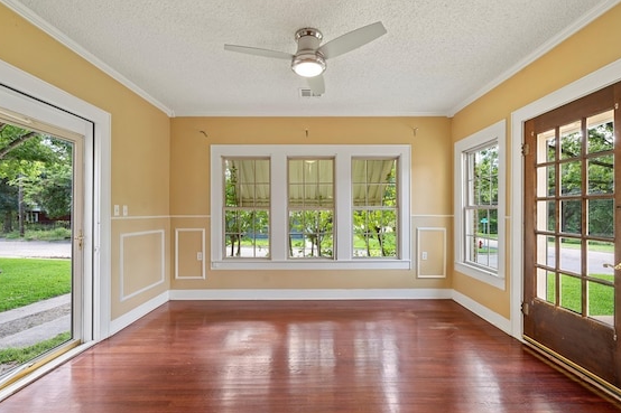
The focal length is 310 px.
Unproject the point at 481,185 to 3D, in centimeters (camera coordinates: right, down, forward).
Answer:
(206, -25, 377)

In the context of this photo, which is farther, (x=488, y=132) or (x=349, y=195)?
(x=349, y=195)

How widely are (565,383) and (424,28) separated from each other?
2.74 metres

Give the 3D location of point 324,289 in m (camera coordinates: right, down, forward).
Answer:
(0.19, 1.14, 4.25)

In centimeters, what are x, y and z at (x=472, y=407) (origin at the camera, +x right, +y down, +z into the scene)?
(100, 124, 190)

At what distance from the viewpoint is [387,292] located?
4241 mm

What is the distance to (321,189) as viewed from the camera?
4.41 meters

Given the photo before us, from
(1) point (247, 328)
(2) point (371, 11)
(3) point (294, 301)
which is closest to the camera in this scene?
(2) point (371, 11)

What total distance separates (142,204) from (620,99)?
4.27 meters

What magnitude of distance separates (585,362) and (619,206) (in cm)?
116

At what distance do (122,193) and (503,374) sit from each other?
3.77 meters

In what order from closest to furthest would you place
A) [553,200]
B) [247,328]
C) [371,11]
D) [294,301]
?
[371,11] → [553,200] → [247,328] → [294,301]

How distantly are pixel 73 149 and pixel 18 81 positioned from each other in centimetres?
77

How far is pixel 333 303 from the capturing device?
405 cm

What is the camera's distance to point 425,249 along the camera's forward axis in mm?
4292

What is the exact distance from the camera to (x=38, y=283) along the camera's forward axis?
2.47 m

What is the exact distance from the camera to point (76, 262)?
279 centimetres

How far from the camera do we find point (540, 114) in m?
2.66

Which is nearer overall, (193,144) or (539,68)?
(539,68)

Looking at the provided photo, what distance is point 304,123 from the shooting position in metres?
4.28

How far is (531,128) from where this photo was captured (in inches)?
109

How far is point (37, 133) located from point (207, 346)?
2.20 m

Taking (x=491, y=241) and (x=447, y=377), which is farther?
(x=491, y=241)
